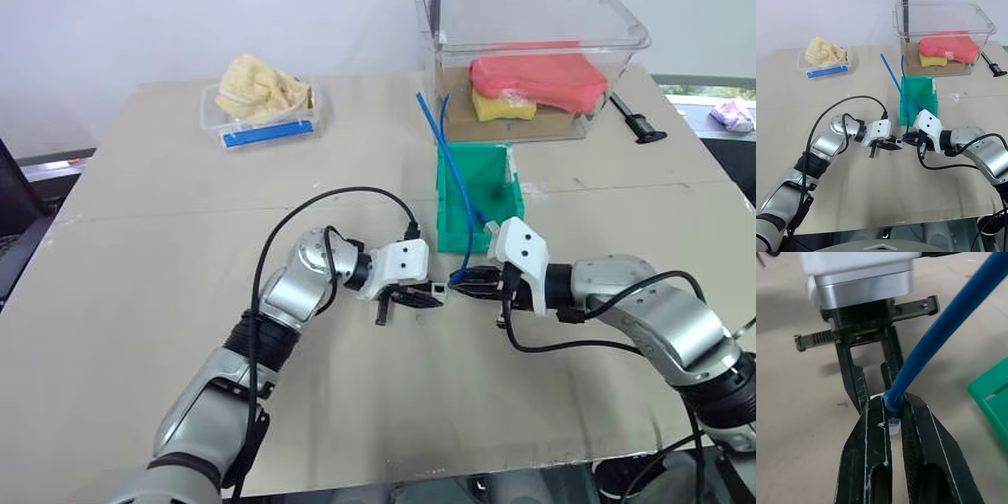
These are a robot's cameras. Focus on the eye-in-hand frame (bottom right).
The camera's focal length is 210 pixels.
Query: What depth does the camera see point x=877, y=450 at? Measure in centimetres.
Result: It's 6.2 cm away.
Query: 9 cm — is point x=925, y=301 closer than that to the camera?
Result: no
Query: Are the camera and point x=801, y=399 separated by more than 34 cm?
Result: no
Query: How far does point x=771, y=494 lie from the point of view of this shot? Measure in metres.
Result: Its depth is about 0.125 m.
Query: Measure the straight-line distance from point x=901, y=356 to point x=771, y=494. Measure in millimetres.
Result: Roughly 124 mm.
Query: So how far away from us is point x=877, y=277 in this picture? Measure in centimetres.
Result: I'd say 10.2 cm.
